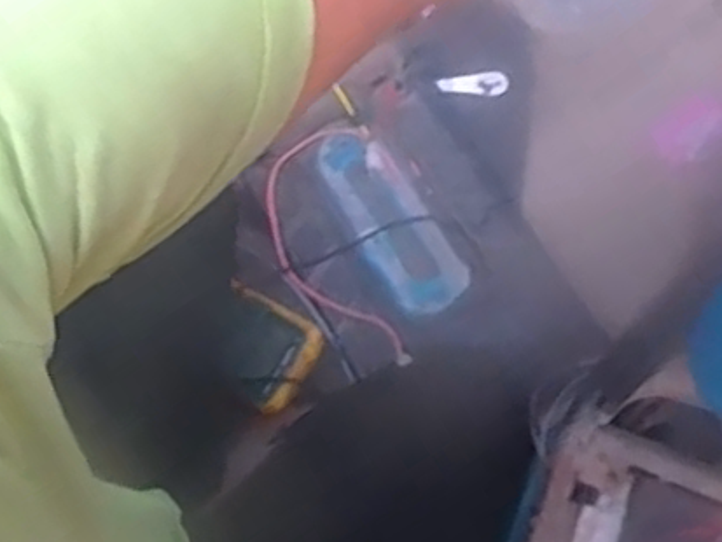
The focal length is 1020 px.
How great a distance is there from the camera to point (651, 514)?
70.1cm

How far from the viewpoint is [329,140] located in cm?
107.9

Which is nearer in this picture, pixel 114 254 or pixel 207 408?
pixel 114 254

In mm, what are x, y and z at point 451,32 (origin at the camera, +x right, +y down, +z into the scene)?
(102, -267, 1160)

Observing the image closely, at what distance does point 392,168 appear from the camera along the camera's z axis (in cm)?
107.6

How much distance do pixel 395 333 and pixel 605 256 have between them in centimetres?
23.1

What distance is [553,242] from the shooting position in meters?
1.078

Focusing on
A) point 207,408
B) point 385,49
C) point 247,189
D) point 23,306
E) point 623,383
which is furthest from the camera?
point 385,49

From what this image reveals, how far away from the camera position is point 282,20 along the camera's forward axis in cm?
25.8

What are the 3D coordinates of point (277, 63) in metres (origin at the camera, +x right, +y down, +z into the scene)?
(-0.021, -0.053, 0.263)

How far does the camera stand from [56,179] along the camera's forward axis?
242mm

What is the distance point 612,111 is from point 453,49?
0.646 ft

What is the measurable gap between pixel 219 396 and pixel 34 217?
0.679m

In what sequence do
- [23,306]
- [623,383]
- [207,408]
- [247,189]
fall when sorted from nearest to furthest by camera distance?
[23,306] → [623,383] → [207,408] → [247,189]

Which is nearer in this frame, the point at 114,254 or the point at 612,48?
the point at 114,254

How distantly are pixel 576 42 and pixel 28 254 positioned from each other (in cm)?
103.1

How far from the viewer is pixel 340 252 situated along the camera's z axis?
102.1 cm

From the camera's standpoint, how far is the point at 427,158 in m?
1.094

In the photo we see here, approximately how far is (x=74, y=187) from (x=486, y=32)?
98.4 cm

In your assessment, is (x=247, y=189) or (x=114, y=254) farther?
(x=247, y=189)

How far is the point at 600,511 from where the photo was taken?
705mm

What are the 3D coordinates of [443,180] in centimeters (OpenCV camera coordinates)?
(8.6, -9.5, 108.6)

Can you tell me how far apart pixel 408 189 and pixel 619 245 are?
221 mm
